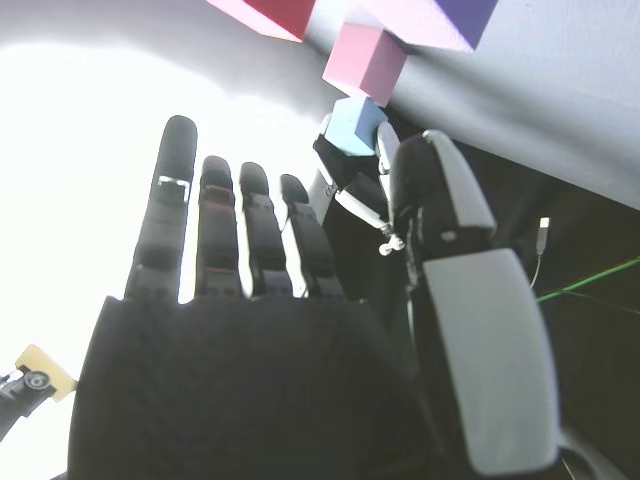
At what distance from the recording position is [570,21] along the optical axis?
178 millimetres

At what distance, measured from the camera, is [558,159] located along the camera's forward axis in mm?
549

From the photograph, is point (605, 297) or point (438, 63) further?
point (605, 297)

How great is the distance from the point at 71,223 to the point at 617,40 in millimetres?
525

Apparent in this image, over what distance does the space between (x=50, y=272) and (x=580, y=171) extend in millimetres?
844

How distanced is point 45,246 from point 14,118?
5.66 inches

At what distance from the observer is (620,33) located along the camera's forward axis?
165 millimetres

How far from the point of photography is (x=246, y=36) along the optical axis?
0.440 metres

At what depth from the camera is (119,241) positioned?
0.421 metres

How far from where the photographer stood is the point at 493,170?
32.62 inches

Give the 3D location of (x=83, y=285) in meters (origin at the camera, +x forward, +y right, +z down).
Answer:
(0.406, -0.313, 0.037)

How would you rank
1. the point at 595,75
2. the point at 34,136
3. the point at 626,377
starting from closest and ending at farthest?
the point at 595,75, the point at 34,136, the point at 626,377

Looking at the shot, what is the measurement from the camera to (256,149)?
1.804 ft

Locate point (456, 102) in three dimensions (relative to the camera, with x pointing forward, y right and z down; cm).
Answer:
(50.8, 21.9, -25.2)

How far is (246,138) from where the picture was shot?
52.2 centimetres

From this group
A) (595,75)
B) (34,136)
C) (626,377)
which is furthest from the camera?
(626,377)

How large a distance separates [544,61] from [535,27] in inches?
2.17

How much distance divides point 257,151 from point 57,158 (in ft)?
0.958

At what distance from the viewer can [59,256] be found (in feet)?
1.232

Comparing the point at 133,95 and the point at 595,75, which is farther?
the point at 133,95

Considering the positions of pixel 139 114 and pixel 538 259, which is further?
pixel 538 259

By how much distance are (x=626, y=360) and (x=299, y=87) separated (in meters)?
0.910

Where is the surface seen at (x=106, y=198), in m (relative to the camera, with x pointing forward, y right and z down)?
(0.389, -0.269, -0.074)
